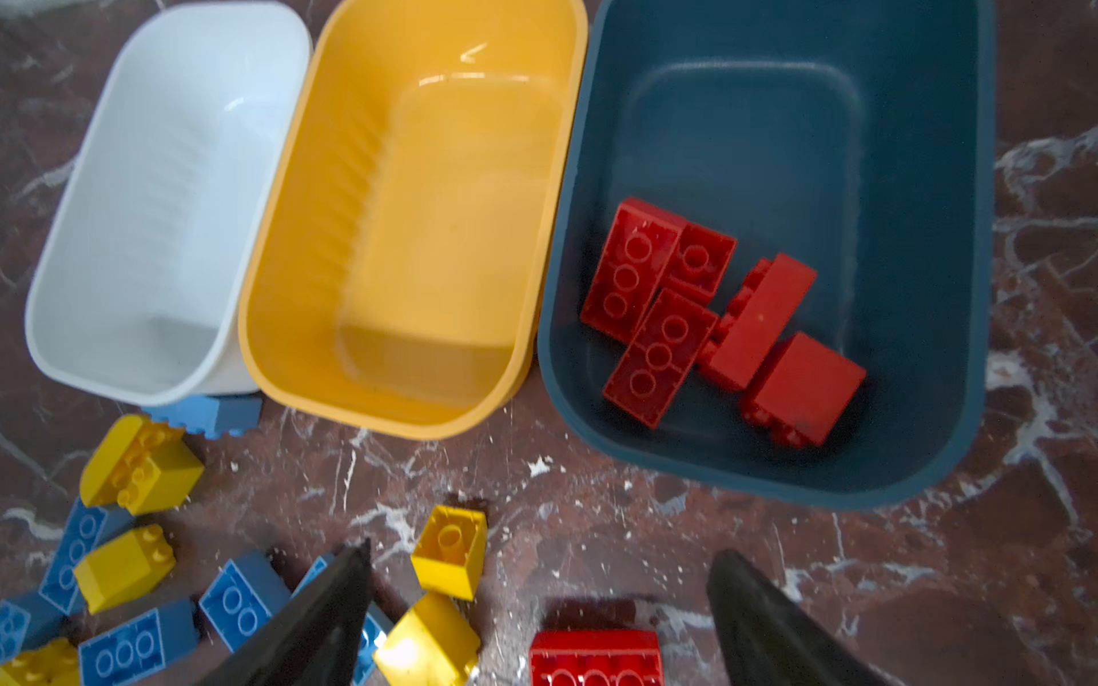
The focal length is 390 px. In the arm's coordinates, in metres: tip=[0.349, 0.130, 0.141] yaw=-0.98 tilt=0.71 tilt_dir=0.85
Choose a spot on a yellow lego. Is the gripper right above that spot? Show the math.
Yellow lego: pixel (448, 558)
Going straight down, the gripper lands at: (581, 489)
Error right in the picture ≈ -0.067 m
Error up in the picture ≈ -0.030 m
Picture right, in the arm's axes = (cos(yaw), sin(yaw)) = (cos(-0.98), sin(-0.98)) = (0.557, -0.830)
Picture up, in the arm's axes = (-sin(yaw), cos(yaw)) = (0.830, 0.557)
Move = error right * picture right + error up * picture up = -0.067 * (0.557, -0.830) + (-0.030) * (0.830, 0.557) = (-0.062, 0.039) m
Target = tip + move = (0.349, 0.130) + (-0.062, 0.039) = (0.287, 0.169) m
Distance to move = sqrt((-0.062)^2 + 0.039^2) = 0.073 m
Lined up (within 0.02 m)? 0.073 >= 0.02, so no
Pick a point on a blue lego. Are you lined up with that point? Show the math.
Blue lego: pixel (246, 596)
Going straight down, the gripper lands at: (581, 489)
Error right in the picture ≈ -0.200 m
Error up in the picture ≈ -0.060 m
Picture right, in the arm's axes = (cos(yaw), sin(yaw)) = (cos(-0.98), sin(-0.98)) = (0.557, -0.830)
Picture up, in the arm's axes = (-sin(yaw), cos(yaw)) = (0.830, 0.557)
Move = error right * picture right + error up * picture up = -0.200 * (0.557, -0.830) + (-0.060) * (0.830, 0.557) = (-0.161, 0.133) m
Target = tip + move = (0.349, 0.130) + (-0.161, 0.133) = (0.188, 0.263) m
Distance to move = sqrt((-0.161)^2 + 0.133^2) = 0.209 m
Lined up (within 0.02 m)? 0.209 >= 0.02, so no
